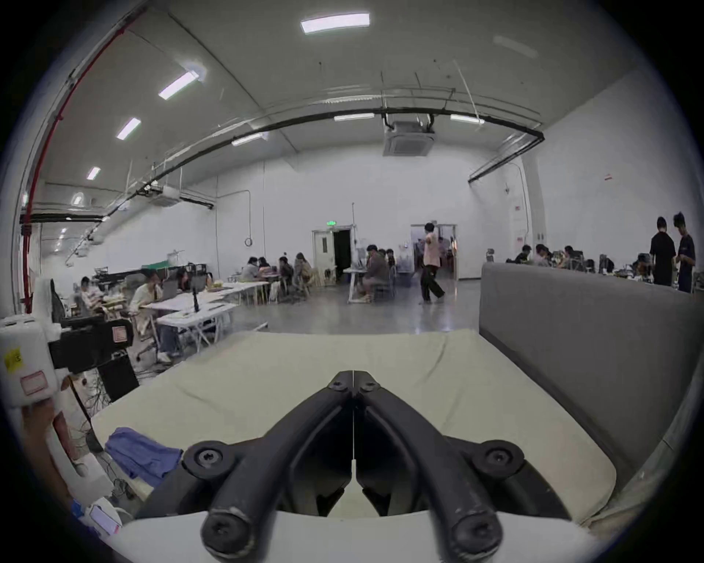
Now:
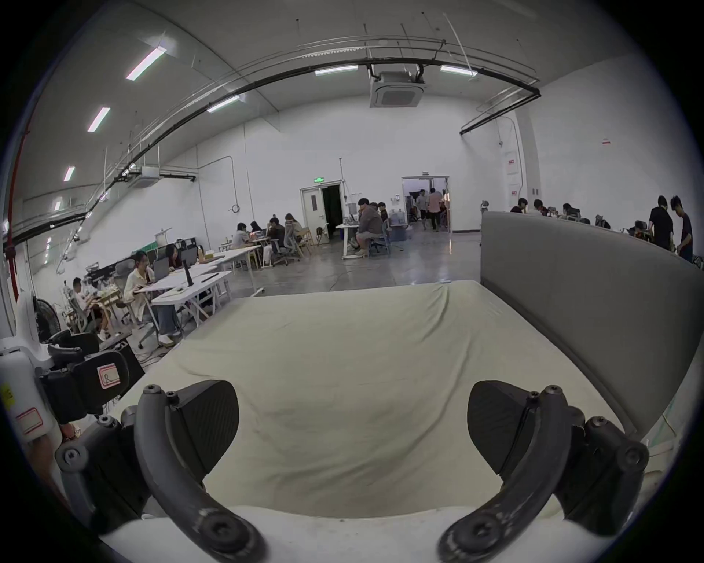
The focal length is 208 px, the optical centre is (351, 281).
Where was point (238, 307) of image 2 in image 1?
[241, 339]
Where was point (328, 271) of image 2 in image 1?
[333, 313]
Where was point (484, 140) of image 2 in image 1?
[491, 188]
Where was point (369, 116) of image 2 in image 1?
[382, 163]
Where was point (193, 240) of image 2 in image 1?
[203, 266]
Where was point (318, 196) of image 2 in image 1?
[329, 239]
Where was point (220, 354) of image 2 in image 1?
[218, 381]
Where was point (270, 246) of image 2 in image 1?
[277, 283]
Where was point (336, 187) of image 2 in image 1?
[347, 231]
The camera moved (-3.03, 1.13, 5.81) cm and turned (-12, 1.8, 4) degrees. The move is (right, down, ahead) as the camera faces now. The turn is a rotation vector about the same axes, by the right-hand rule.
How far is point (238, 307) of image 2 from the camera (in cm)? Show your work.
In image 1: (241, 339)
Lens distortion: too large to triangulate
Depth by eye ≈ 141.9 cm
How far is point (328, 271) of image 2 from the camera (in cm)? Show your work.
In image 1: (333, 313)
Lens distortion: small
Without the rotation = (333, 313) rotated by (12, -1.8, -4) degrees = (327, 271)
Disparity in x = 327 - 328 = -1 px, too small to triangulate
Depth by eye ≈ 403.5 cm
